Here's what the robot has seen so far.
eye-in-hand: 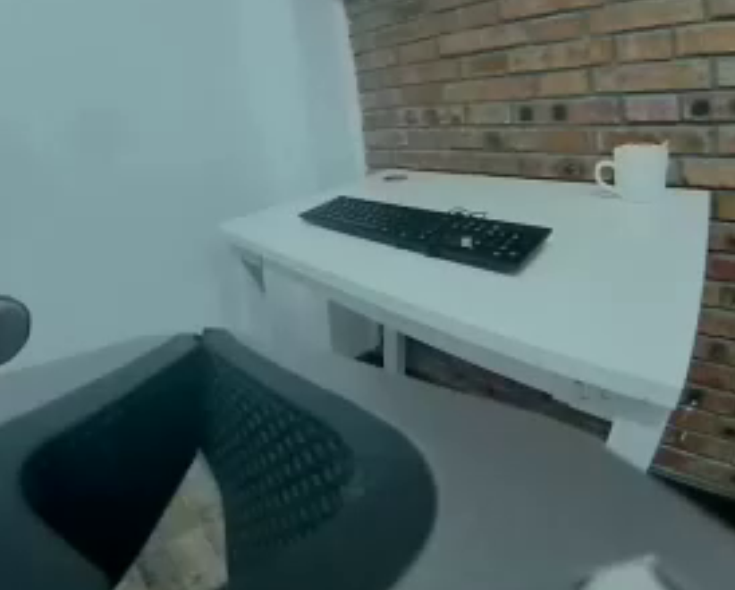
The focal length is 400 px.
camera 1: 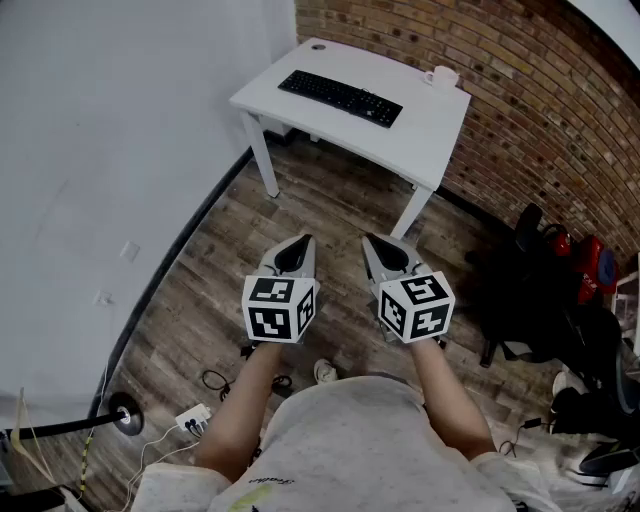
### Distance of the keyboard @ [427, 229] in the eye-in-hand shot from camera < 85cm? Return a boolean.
True

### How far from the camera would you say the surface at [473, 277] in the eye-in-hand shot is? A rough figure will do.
58cm

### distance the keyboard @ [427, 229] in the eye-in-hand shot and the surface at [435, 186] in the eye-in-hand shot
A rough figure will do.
36cm

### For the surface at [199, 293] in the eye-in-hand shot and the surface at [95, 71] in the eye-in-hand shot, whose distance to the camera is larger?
The surface at [199, 293] in the eye-in-hand shot

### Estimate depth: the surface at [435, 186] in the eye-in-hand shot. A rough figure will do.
100cm

